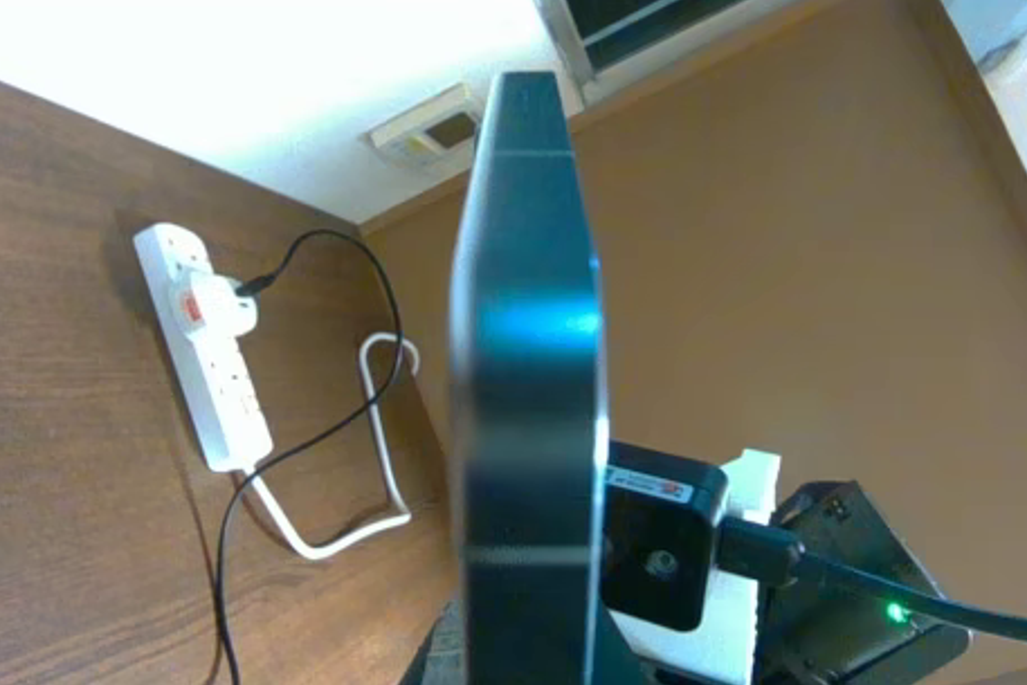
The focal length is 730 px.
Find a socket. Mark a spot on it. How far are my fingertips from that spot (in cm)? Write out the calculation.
Where the fingertips would meet: at (525, 616), depth ≈ 9.5 cm
Socket: at (203, 313), depth ≈ 55.2 cm
Ahead = object depth - fingertip depth = 55.2 - 9.5 = 45.7 cm
Right of the fingertips ≈ -24.9 cm
Down from the fingertips ≈ -6.8 cm
Total distance = √(ahead² + right² + down²) = √(45.7² + (-24.9)² + (-6.8)²) = 52.5 cm
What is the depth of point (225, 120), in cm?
67.2
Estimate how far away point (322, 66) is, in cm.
64.9
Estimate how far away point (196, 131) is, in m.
0.670
